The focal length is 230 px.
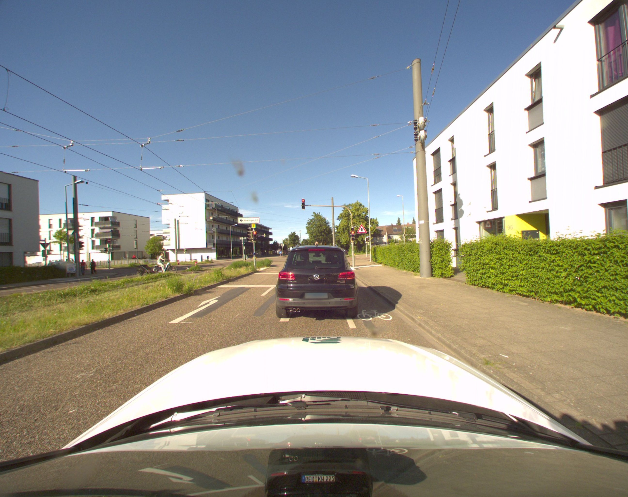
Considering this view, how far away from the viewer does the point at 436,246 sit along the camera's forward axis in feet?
34.3

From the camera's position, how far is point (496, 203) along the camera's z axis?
38.7 feet

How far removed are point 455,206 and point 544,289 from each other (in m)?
10.5

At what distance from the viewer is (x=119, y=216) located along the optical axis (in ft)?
201

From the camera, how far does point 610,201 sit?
22.9 ft

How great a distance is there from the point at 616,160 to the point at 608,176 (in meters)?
0.44

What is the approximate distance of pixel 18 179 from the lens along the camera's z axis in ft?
68.0

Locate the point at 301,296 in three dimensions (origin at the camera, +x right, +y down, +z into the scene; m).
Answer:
(-0.36, 0.99, 4.82)

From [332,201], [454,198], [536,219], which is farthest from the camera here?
[332,201]

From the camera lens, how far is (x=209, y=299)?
7455 mm

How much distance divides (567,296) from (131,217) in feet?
273

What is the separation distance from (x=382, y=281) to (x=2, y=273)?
25583mm

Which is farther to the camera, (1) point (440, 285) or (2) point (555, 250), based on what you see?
(1) point (440, 285)

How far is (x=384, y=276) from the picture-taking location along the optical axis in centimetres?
1177

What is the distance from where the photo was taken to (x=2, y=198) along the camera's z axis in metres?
19.8

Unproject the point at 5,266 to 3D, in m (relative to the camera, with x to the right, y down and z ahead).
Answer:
(-26.27, 1.59, 19.74)

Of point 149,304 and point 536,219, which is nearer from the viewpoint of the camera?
point 149,304

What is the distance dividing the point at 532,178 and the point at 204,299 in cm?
1327

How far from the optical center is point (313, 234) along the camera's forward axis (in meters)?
67.4

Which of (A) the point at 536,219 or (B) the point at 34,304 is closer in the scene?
(B) the point at 34,304

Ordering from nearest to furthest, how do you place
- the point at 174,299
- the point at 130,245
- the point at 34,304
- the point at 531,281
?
1. the point at 531,281
2. the point at 174,299
3. the point at 34,304
4. the point at 130,245

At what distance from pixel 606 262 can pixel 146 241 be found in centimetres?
7300

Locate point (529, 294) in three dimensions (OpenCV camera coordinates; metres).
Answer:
(5.63, 1.24, 6.26)
